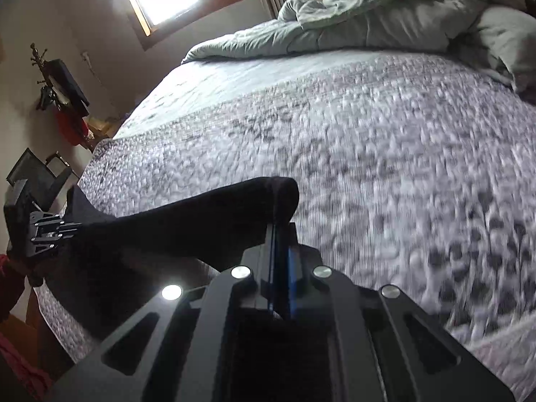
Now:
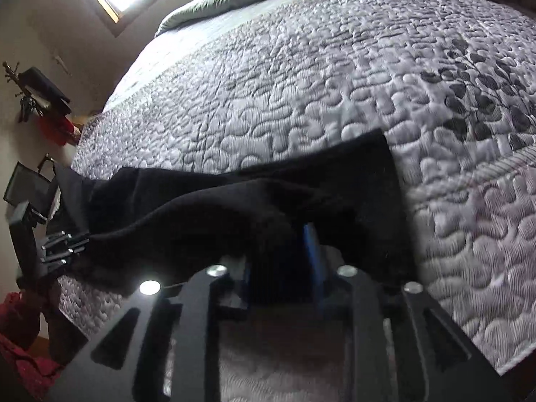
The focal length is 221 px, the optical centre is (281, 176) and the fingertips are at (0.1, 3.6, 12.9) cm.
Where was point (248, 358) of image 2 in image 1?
out of view
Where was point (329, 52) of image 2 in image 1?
[348, 187]
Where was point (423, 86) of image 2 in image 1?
[427, 272]
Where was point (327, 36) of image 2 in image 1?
[350, 157]
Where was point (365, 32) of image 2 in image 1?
[391, 164]
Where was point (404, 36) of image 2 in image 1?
[430, 181]
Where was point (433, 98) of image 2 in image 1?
[429, 289]
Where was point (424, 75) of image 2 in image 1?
[433, 254]
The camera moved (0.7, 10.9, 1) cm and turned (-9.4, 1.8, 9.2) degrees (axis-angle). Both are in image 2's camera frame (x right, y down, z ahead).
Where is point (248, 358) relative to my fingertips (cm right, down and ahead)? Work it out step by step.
In image 1: out of view, so can't triangulate
Estimated depth ≈ 10.7 cm
Right of the camera ≈ -2.2 cm
Down from the camera ≈ 11.9 cm
From the fingertips = (right, down, depth) − fingertips = (-2.2, 11.9, 10.7) − (0.1, 3.6, 12.9) = (-2.3, 8.3, -2.2) cm
Between the fingers? no
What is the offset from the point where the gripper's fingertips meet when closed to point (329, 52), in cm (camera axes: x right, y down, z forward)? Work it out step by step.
In image 1: (348, 187)
Lens distortion: too large to triangulate
Estimated depth ≈ 22.1 cm
Right of the camera ≈ 5.6 cm
Down from the camera ≈ -14.4 cm
From the fingertips = (right, down, depth) − fingertips = (5.6, -14.4, 22.1) − (0.1, 3.6, 12.9) = (5.5, -18.0, 9.2) cm
Between the fingers? no
